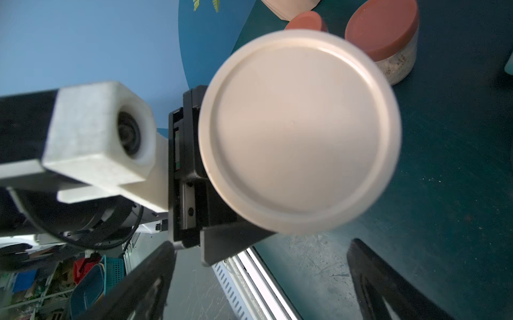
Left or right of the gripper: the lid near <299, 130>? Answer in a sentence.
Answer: To center on the lid near <299, 130>, the arm must translate right.
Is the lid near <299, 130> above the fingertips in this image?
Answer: Yes.
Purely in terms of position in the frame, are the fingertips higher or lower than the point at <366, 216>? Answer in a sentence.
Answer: In the frame, the fingertips appear lower than the point at <366, 216>.
